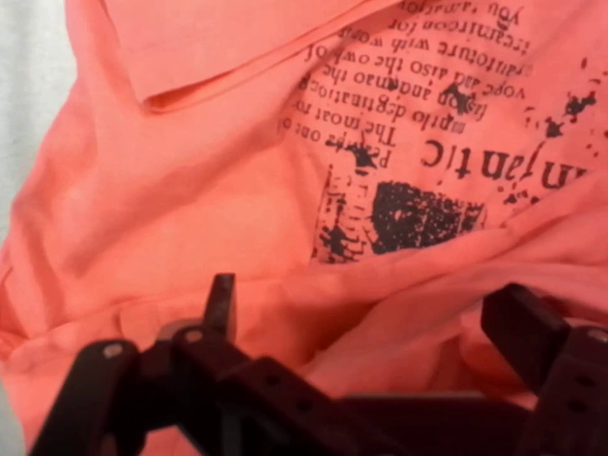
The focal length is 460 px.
the spot at 296,168 distance from viewpoint = 19.7 cm
the spot at 586,18 distance to camera = 18.1 cm
camera range to the spot at 253,158 = 19.8 cm
camera range gap the spot at 18,370 over the spot at 57,429 = 12.9 cm
sensor-to-spot at 553,317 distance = 13.2 cm
line length the spot at 544,38 to the spot at 586,18 = 1.8 cm
the spot at 544,38 depth value = 17.9 cm
range the spot at 57,429 to the spot at 296,168 = 13.8 cm
